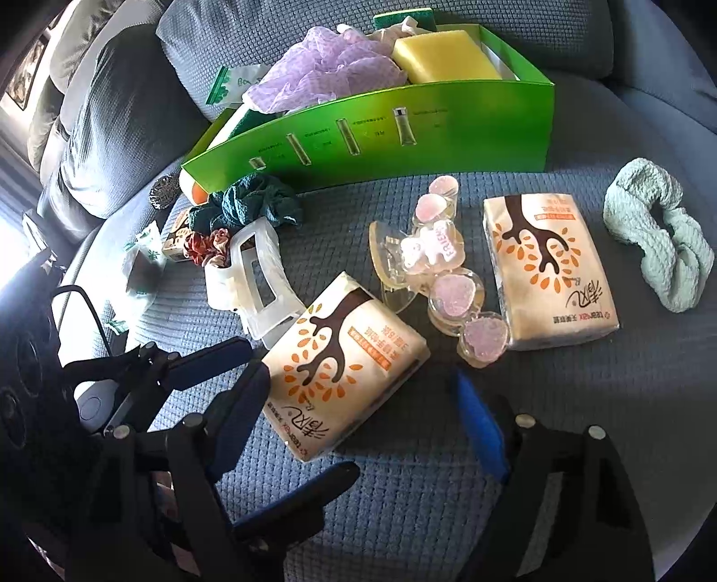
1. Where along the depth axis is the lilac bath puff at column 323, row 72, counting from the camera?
5.4 inches.
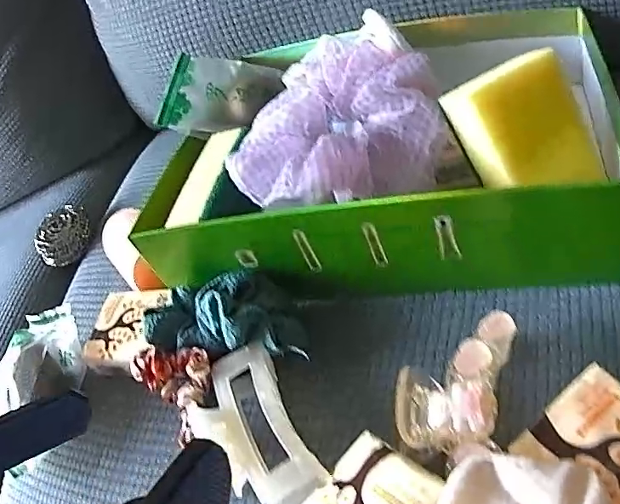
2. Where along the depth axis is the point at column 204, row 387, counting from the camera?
10.1 inches.
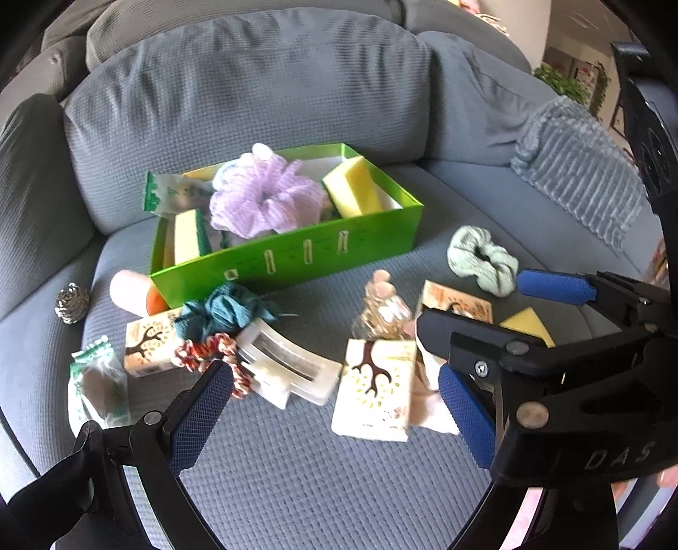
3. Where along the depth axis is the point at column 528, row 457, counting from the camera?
1.4 inches.
